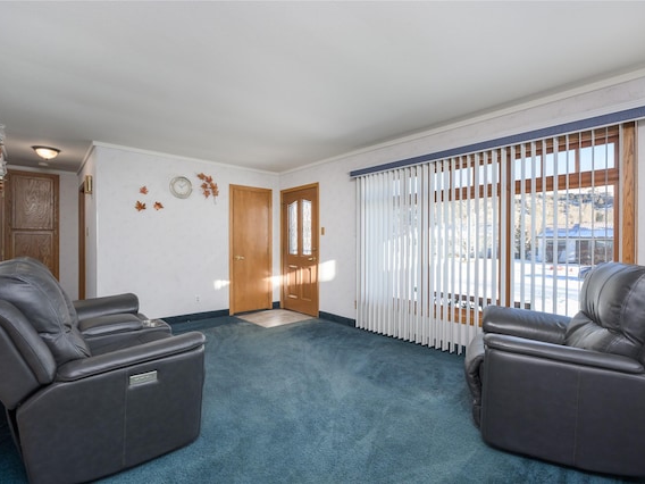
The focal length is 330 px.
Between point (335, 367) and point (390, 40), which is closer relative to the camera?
point (390, 40)

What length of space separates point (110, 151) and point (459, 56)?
404 centimetres

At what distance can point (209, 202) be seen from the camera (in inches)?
196

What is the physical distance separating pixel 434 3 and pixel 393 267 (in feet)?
8.99

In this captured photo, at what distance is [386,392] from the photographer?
8.47ft

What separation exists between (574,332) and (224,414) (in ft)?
7.66

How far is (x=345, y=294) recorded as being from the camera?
473 cm

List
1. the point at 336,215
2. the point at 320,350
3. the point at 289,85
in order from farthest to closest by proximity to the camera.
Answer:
1. the point at 336,215
2. the point at 320,350
3. the point at 289,85

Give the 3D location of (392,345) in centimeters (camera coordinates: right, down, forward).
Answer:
(78, 117, 376)

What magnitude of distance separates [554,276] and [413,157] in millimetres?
1817

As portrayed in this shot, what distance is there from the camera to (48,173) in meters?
5.53

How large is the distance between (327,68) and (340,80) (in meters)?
0.20

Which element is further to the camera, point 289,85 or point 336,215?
point 336,215

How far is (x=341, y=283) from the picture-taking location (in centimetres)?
479

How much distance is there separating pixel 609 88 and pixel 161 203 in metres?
4.87

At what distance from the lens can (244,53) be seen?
2.17 m

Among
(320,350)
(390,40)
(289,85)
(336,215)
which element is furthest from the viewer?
(336,215)

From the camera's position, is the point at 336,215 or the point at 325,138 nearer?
the point at 325,138

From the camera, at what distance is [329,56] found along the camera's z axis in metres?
2.23

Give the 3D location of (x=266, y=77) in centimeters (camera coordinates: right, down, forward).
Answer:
(-43, -125, 249)

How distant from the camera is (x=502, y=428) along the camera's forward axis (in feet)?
6.01

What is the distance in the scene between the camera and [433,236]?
3.63 m

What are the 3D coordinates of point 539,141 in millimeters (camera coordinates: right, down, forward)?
(1872, -869, 2924)
